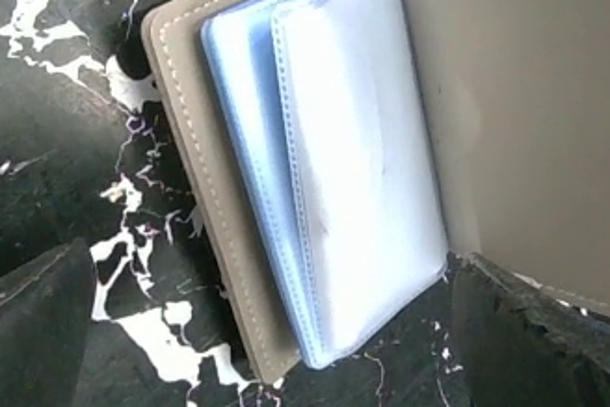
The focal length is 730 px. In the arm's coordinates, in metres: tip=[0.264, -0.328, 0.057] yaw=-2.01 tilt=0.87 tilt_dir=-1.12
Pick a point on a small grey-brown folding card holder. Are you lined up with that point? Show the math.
Small grey-brown folding card holder: pixel (423, 84)
Where the gripper would land if lowered vertically: (173, 223)
Offset right in the picture ≈ 0.062 m
Offset up in the picture ≈ 0.032 m
Picture right, in the arm's axes = (cos(yaw), sin(yaw)) = (cos(-2.01), sin(-2.01)) = (-0.425, -0.905)
Picture up, in the arm's axes = (-sin(yaw), cos(yaw)) = (0.905, -0.425)
Move = offset right * picture right + offset up * picture up = 0.062 * (-0.425, -0.905) + 0.032 * (0.905, -0.425) = (0.003, -0.070) m
New position = tip + move = (0.264, -0.328) + (0.003, -0.070) = (0.267, -0.398) m
Distance to move = sqrt(0.003^2 + (-0.070)^2) = 0.070 m
Lined up (within 0.02 m)? 0.070 >= 0.02, so no
